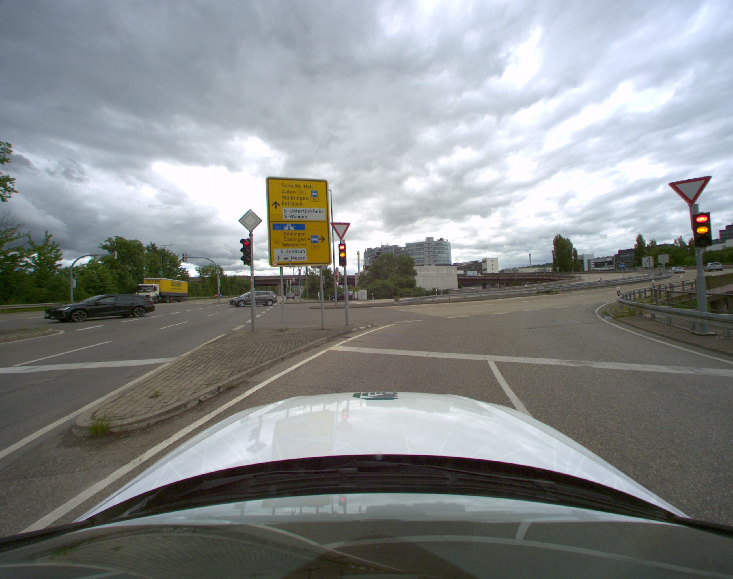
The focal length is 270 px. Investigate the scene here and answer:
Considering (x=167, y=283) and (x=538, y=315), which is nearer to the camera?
(x=538, y=315)

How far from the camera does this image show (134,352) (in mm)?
7102

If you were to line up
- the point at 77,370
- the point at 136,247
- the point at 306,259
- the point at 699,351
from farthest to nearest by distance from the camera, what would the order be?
1. the point at 136,247
2. the point at 306,259
3. the point at 699,351
4. the point at 77,370

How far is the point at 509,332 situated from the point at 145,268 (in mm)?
60350

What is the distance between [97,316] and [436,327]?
18573 mm

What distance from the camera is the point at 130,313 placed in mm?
16898

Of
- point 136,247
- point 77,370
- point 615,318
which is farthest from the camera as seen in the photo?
point 136,247

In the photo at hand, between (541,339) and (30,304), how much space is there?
140 ft

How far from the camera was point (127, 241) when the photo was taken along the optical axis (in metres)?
41.7

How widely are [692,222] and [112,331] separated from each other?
2004cm

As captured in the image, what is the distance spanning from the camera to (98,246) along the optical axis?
133 feet

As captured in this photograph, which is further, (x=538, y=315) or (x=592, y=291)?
(x=592, y=291)

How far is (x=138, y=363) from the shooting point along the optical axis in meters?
6.00

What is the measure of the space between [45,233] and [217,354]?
137 feet

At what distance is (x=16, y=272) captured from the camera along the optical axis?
25.4 metres

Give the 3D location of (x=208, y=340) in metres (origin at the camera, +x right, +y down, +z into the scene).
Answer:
(-5.16, 1.65, 8.69)

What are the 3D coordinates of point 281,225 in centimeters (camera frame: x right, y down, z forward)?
(-330, -225, 1004)

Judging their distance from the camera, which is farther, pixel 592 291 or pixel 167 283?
pixel 167 283

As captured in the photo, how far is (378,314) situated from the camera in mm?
16600

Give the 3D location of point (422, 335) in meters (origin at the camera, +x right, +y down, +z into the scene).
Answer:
(1.62, 1.52, 8.83)

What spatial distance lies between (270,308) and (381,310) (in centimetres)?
1150

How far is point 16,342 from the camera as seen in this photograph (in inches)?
352

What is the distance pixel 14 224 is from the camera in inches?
1080
